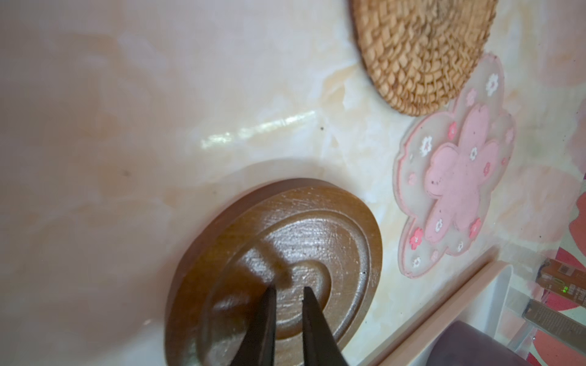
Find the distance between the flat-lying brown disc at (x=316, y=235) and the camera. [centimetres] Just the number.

9.3

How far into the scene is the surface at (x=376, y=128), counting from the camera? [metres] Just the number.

0.107

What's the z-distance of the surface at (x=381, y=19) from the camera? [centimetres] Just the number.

8.5

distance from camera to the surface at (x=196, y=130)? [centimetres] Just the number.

6.9

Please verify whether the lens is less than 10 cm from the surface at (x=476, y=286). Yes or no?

No

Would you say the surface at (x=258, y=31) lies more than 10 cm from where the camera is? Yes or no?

No

